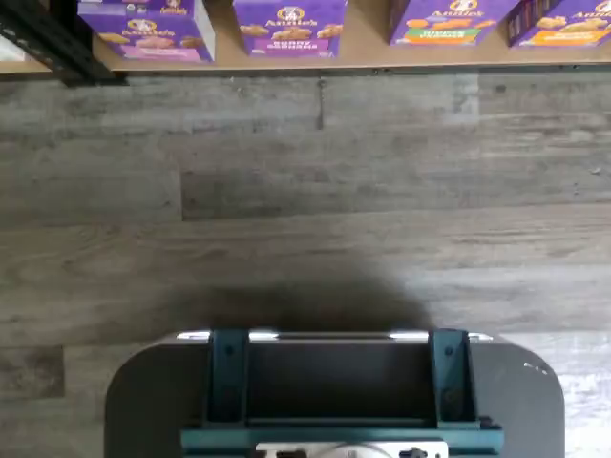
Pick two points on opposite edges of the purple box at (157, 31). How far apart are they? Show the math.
True size ≈ 16.4 cm
Opposite edges: (94, 31), (213, 31)
Size in the image = 213 - 94 = 119 px
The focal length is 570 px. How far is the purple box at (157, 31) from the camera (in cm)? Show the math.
Depth = focal length × true size / size in the image = 570 × 16.4 / 119 = 78.6 cm
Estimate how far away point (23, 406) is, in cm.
94.2
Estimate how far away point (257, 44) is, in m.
0.836
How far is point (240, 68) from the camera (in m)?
0.898
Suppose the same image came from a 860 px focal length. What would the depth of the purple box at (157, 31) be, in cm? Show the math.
Depth = focal length × true size / size in the image = 860 × 16.4 / 119 = 118.5 cm
